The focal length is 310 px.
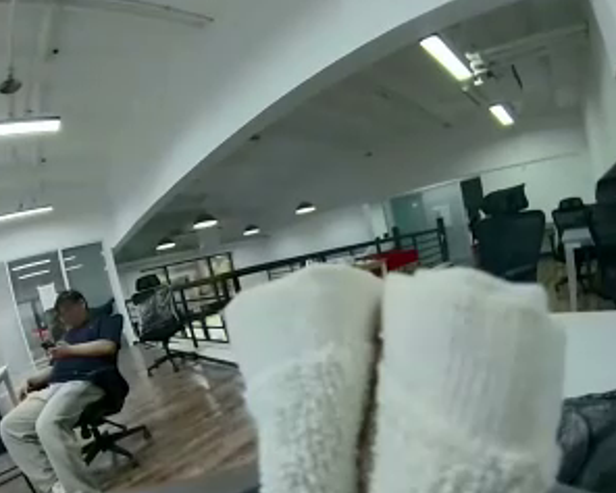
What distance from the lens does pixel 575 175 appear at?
4085 millimetres

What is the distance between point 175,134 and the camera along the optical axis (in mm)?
3563

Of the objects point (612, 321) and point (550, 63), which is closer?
point (612, 321)

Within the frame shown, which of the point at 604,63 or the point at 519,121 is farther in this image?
the point at 519,121

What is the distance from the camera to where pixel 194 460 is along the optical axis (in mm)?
1604

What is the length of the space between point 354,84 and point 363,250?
2.502 metres

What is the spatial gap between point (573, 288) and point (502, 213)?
3.693ft

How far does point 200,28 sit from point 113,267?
4904mm

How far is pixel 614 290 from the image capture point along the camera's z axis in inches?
52.53

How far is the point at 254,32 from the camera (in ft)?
7.913

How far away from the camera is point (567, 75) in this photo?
11.461ft

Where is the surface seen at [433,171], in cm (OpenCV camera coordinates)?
(220.5, -140.6, 531.7)

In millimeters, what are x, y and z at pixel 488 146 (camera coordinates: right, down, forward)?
(3104, -1896, 4947)

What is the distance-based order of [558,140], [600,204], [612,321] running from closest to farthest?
1. [612,321]
2. [600,204]
3. [558,140]

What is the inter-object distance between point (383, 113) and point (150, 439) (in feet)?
17.784

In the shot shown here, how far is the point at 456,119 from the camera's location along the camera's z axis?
5181 millimetres

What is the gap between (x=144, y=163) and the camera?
4.375m
